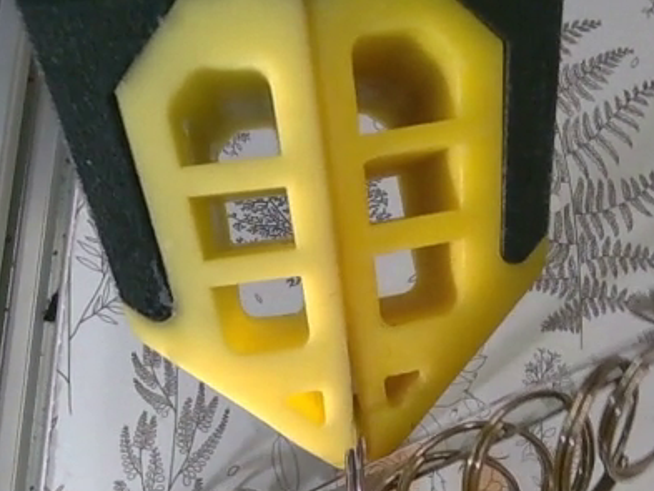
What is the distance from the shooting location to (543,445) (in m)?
0.221

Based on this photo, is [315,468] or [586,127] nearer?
[315,468]

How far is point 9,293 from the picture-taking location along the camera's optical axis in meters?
0.242

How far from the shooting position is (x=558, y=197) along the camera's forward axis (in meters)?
0.253

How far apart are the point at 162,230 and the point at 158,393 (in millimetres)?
167

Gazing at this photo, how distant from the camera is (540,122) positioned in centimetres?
7.2

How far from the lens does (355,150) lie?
71 millimetres

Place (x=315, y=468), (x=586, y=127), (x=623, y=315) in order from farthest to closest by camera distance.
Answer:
(x=586, y=127) > (x=623, y=315) > (x=315, y=468)

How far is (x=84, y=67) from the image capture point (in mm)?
66

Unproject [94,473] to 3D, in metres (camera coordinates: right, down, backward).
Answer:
(-0.079, 0.077, -0.216)

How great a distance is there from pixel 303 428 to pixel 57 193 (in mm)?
203

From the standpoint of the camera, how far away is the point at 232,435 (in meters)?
0.221

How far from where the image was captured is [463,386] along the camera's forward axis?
230 millimetres

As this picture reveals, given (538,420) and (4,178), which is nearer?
(538,420)

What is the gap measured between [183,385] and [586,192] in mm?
170

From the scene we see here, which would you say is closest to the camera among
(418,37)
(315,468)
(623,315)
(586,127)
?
(418,37)

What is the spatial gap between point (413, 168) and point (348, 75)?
0.69 inches

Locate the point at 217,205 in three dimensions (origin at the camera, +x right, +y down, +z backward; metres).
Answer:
(-0.013, -0.005, -0.078)

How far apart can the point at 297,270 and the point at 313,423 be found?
0.069 feet

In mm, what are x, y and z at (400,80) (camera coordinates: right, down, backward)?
(9, -20, -80)

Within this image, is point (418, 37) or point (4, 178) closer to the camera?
point (418, 37)

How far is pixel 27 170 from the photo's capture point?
9.99 inches

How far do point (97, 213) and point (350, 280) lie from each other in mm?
29
